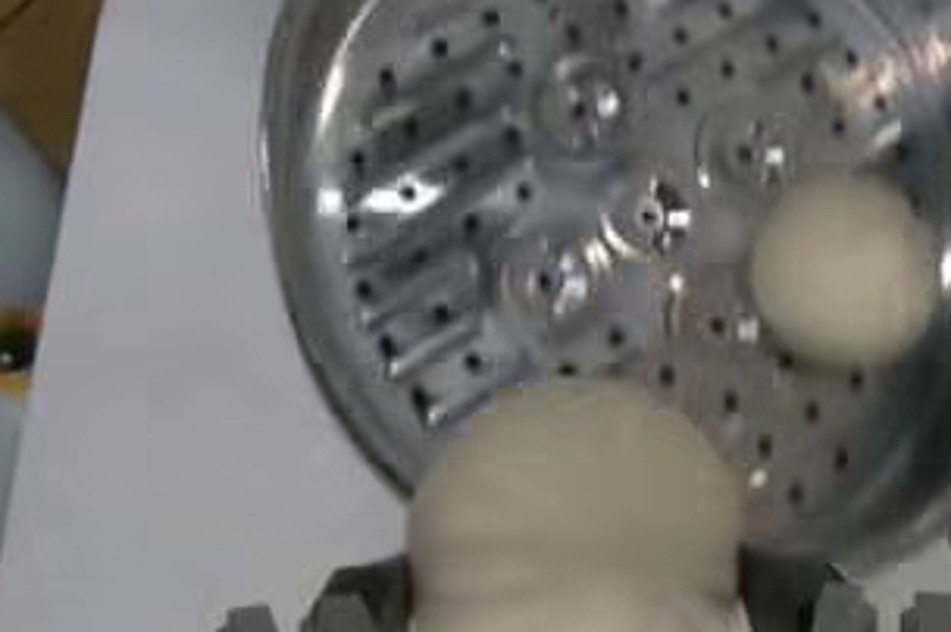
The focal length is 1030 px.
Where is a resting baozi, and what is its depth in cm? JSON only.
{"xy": [846, 270], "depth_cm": 39.3}
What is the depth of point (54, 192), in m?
1.047
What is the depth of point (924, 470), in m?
0.372
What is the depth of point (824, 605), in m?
0.192
